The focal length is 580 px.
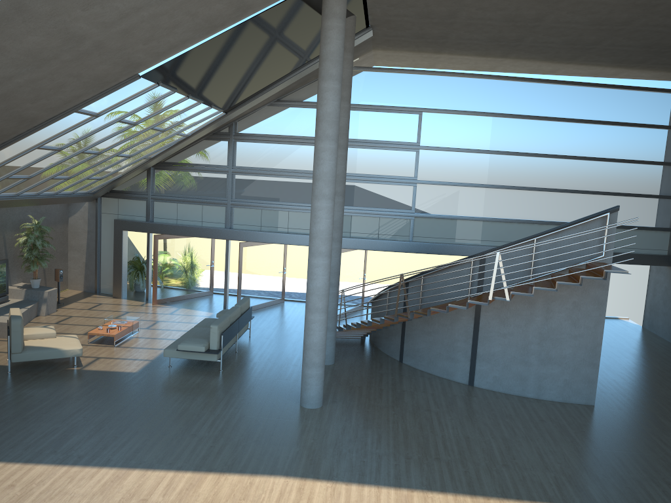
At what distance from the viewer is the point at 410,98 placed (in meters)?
15.2

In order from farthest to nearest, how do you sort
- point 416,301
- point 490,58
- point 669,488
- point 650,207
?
point 650,207 → point 490,58 → point 416,301 → point 669,488

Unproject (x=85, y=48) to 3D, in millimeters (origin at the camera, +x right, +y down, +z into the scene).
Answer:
(-3233, -2631, 7515)

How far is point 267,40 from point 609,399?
9.13 metres

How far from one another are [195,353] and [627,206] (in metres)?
12.1

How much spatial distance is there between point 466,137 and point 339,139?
5.22m

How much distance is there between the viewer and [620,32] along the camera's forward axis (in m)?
11.9

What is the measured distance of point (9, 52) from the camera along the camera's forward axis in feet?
22.2

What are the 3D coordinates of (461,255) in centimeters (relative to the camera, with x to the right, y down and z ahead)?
(334, 10, 1538)

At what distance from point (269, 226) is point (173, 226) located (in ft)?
8.83

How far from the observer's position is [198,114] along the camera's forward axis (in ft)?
42.6

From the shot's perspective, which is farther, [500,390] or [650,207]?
[650,207]

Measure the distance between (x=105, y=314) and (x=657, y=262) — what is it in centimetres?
1474

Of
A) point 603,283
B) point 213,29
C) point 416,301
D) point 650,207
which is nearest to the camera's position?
point 213,29

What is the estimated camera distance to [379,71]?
15.0m

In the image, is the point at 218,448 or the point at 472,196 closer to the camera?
the point at 218,448

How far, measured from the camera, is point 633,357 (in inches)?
548

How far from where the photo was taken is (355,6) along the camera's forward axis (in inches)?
420

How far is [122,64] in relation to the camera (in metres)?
8.57

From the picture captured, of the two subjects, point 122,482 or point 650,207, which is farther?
point 650,207

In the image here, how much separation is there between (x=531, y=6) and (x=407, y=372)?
7.32 m

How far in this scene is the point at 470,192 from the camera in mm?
15477

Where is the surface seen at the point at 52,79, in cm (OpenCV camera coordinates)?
(-389, -237, 799)
